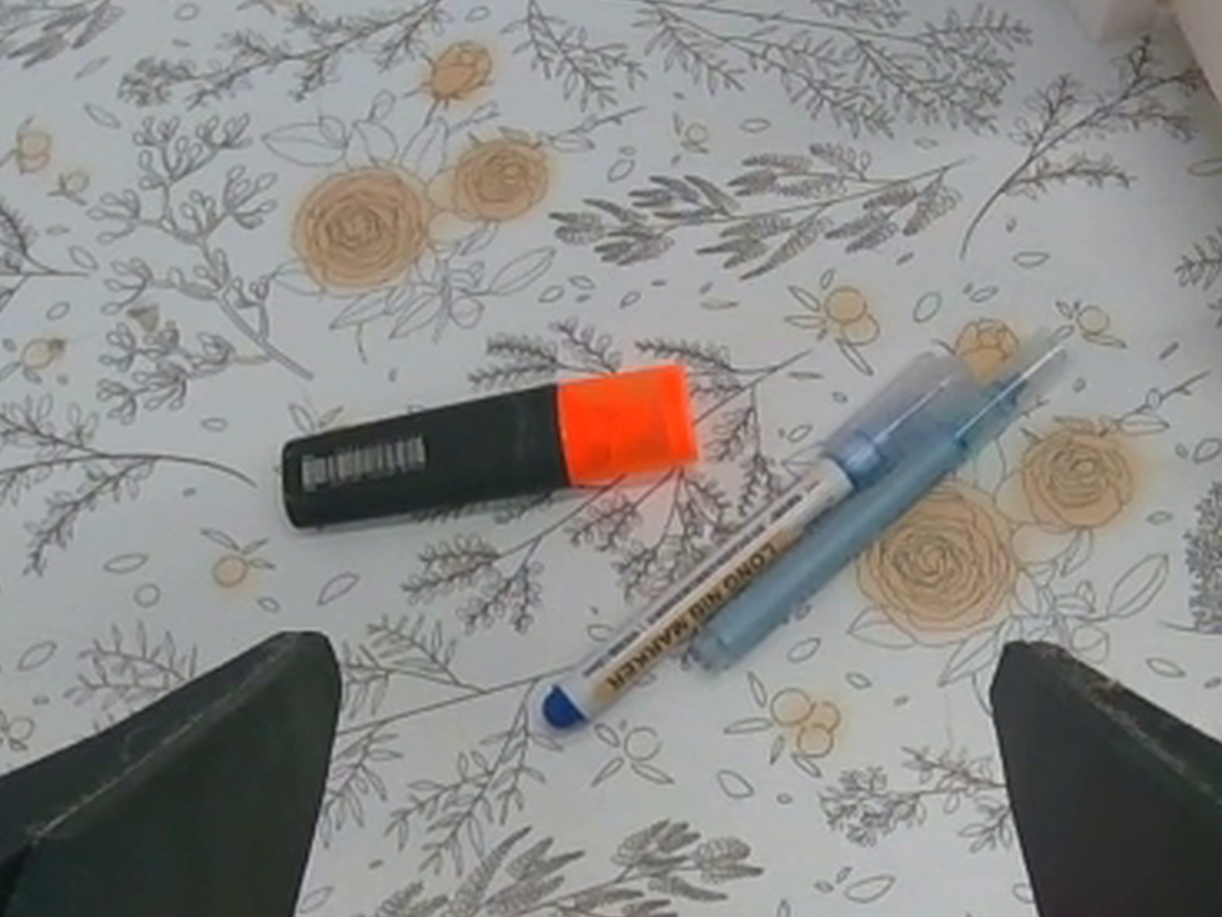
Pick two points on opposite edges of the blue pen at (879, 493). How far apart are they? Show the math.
Physical span ~ 12.2 cm
Edges: (696, 654), (1056, 339)
Span in pixels = sqrt((1056 - 696)**2 + (654 - 339)**2) = 478 px
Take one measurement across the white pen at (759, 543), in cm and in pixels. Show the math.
Physical span ~ 13.4 cm
Edges: (556, 728), (959, 362)
Span in pixels = sqrt((959 - 556)**2 + (728 - 362)**2) = 544 px
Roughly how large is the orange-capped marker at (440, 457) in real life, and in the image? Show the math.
Physical span ~ 10.3 cm
Edges: (285, 485), (687, 415)
Span in pixels = sqrt((687 - 285)**2 + (485 - 415)**2) = 408 px
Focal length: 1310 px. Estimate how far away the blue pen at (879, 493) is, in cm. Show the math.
Distance = focal length * physical span / span in pixels = 1310 * 12.2 / 478 = 33.4 cm
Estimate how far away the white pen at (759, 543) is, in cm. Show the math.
Distance = focal length * physical span / span in pixels = 1310 * 13.4 / 544 = 32.3 cm
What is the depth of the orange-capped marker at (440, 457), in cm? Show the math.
Distance = focal length * physical span / span in pixels = 1310 * 10.3 / 408 = 33.1 cm
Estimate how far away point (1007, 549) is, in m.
0.320
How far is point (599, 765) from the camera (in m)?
0.312
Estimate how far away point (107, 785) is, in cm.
9.7
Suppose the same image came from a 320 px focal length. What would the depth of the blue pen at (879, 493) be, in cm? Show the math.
Distance = focal length * physical span / span in pixels = 320 * 12.2 / 478 = 8.2 cm
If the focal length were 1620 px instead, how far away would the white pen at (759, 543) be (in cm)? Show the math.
Distance = focal length * physical span / span in pixels = 1620 * 13.4 / 544 = 39.9 cm
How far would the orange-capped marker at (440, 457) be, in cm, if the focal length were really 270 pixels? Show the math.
Distance = focal length * physical span / span in pixels = 270 * 10.3 / 408 = 6.8 cm
